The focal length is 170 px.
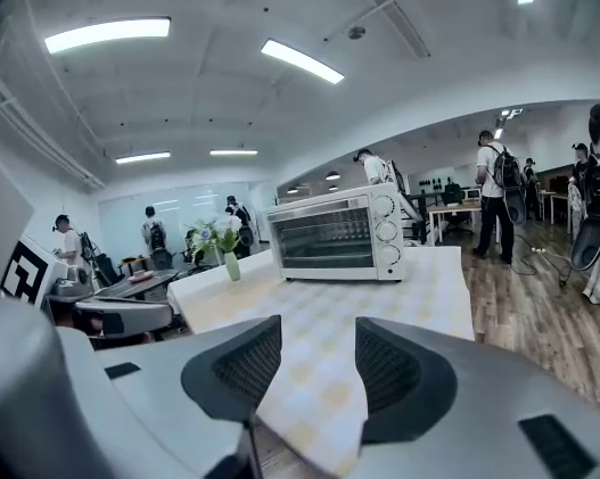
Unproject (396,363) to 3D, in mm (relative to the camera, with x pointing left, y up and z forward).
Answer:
(-44, -60, 64)

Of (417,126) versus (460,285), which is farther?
(417,126)

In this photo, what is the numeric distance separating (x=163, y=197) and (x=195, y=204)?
946 millimetres

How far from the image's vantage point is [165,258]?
263.8 centimetres

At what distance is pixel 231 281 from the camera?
2.535 feet

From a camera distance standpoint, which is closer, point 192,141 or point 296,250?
point 296,250

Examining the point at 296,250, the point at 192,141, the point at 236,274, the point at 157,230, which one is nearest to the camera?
the point at 296,250

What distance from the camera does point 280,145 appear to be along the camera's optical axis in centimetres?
512.5

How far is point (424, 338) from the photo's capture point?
0.064 meters

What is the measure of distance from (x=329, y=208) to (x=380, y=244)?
170 mm

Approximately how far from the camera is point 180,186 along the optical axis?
4.420 meters

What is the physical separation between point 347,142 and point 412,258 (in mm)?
3746

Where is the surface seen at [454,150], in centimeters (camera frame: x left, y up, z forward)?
(-336.6, 195.3, 263.7)

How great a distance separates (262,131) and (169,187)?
3.239 metres

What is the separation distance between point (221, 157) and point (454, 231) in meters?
7.002

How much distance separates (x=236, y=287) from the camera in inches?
27.35

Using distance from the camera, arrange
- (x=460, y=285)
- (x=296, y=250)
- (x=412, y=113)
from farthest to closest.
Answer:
(x=412, y=113)
(x=296, y=250)
(x=460, y=285)

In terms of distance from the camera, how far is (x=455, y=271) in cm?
40.4

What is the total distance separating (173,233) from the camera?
4.392 metres

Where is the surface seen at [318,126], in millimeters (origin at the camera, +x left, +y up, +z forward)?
(-421, 2898, 3905)

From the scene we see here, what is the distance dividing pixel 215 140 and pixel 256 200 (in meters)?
2.316

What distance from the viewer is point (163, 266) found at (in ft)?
8.565

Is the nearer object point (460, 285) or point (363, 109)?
point (460, 285)
